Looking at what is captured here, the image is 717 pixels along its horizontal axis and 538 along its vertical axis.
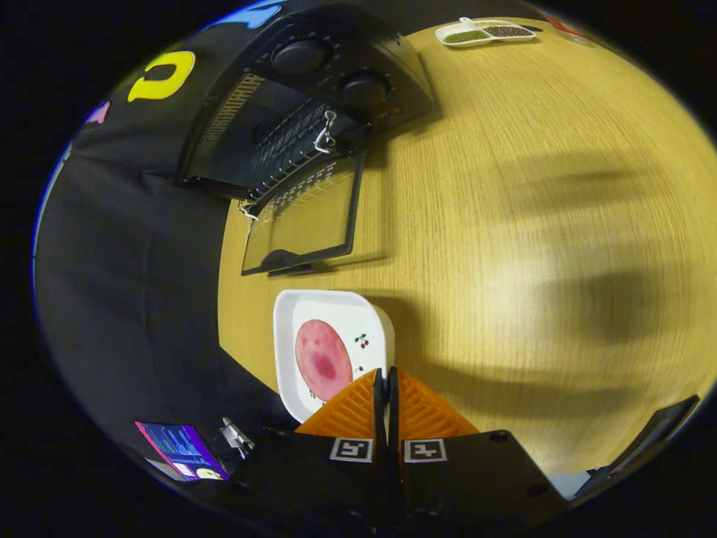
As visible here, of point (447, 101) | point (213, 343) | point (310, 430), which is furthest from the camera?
point (213, 343)

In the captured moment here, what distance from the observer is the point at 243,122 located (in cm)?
34.0

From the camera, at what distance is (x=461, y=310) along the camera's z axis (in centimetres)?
16.2

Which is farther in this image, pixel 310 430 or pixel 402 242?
pixel 402 242

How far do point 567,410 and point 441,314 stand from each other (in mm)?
132

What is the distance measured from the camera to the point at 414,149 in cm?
19.6

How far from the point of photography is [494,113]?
0.139 m

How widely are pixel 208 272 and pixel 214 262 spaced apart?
6.0cm

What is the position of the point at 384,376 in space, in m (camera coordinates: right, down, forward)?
(0.013, 0.070, 0.127)

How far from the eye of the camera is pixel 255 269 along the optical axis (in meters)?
0.312

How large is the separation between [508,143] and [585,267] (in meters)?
0.117

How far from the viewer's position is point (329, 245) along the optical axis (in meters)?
0.197

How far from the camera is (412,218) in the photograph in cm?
19.5

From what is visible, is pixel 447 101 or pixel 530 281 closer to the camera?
pixel 530 281

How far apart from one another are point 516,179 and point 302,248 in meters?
0.194

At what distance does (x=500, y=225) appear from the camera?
5.58 inches

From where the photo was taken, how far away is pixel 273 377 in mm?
363

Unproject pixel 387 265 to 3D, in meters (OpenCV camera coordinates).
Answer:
(0.025, -0.003, 0.214)

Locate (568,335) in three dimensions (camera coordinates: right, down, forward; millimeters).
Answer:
(127, 46, 104)

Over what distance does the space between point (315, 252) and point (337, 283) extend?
6.1 centimetres

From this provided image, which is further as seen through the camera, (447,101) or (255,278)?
(255,278)

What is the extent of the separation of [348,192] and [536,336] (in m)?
0.185

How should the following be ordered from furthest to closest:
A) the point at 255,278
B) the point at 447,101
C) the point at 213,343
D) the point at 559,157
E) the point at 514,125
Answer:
the point at 213,343
the point at 255,278
the point at 447,101
the point at 514,125
the point at 559,157
